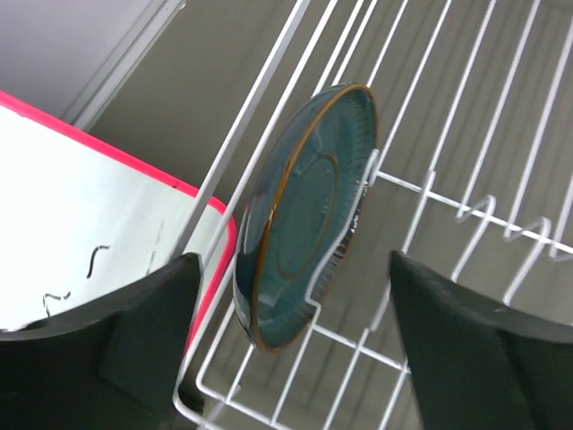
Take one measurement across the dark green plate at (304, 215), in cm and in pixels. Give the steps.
Real size ≈ 11.6 cm
Edges: (255, 344), (349, 84)
Size in pixels = √((349 - 255)² + (344 - 84)²) = 276 px
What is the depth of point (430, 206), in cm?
24.7
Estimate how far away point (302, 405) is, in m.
0.225
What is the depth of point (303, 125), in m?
0.127
